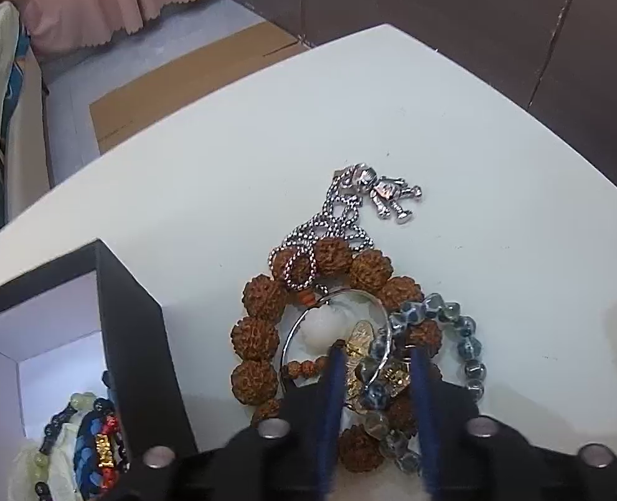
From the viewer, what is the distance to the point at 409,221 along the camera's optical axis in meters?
0.184

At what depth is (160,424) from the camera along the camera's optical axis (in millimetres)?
115

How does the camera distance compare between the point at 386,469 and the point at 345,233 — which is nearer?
the point at 386,469

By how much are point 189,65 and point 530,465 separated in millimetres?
1307

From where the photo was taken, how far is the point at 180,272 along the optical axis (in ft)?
0.595

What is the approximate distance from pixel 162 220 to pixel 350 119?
0.411 feet

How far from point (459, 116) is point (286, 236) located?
0.446ft

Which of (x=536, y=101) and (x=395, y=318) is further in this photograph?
(x=536, y=101)

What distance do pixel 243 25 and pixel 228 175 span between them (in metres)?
1.299

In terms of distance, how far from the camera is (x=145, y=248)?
0.625 feet

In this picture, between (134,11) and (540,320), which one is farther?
(134,11)

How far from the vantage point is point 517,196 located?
0.184 metres

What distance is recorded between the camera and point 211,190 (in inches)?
8.12

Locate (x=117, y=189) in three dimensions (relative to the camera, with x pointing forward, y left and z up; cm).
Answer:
(21.5, 12.0, 3.7)

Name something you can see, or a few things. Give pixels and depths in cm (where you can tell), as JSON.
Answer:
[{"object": "gold charm", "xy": [360, 338], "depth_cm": 14.5}, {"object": "astronaut charm", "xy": [388, 195], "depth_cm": 18.7}, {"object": "thin silver bangle", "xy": [292, 335]}, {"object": "blue-grey bead bracelet", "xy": [463, 329]}, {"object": "brown seed-bead bracelet", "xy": [261, 295]}, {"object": "white table", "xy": [535, 229], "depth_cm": 17.3}]

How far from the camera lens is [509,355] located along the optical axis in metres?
0.143

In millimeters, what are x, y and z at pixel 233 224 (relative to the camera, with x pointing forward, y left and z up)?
(193, 38, 13)

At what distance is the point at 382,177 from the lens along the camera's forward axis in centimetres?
19.3
